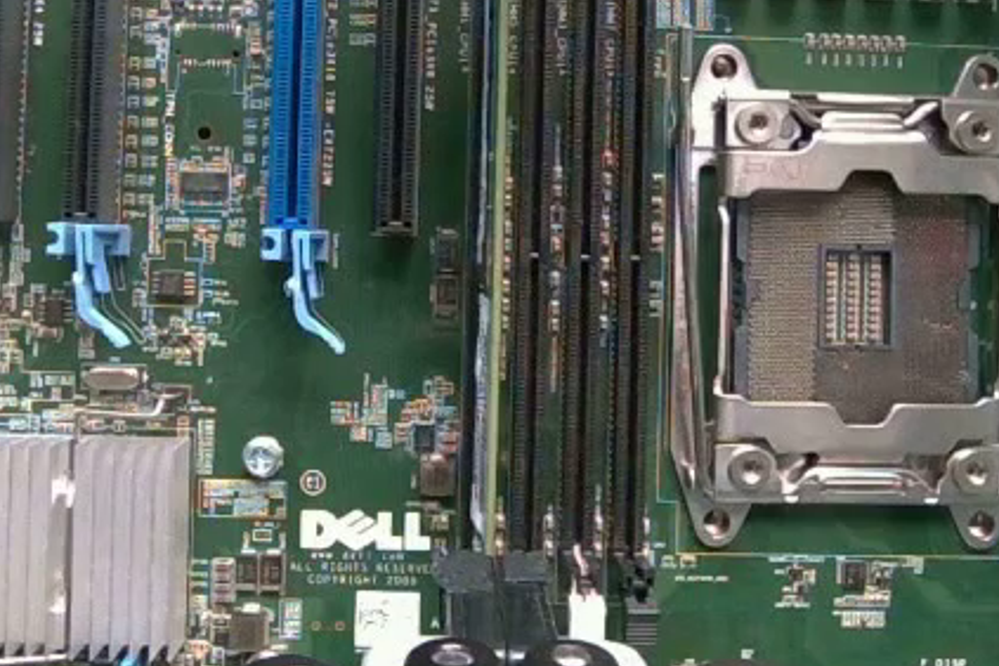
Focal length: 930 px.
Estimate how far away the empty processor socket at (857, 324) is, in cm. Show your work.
Actual span ≈ 8.4 cm
Edges: (856, 503), (860, 94)
Apparent span = √((860 − 856)² + (503 − 94)²) = 409 px
Distance = focal length × actual span / apparent span = 930 × 8.4 / 409 = 19.1 cm
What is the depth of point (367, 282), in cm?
19.1
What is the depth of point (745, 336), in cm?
19.0
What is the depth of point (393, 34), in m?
0.189
